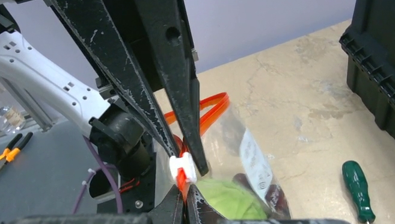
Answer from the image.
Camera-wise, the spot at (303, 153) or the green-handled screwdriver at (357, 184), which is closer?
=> green-handled screwdriver at (357, 184)
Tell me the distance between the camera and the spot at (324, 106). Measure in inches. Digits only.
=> 20.1
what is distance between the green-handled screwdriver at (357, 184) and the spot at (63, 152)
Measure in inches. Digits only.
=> 23.0
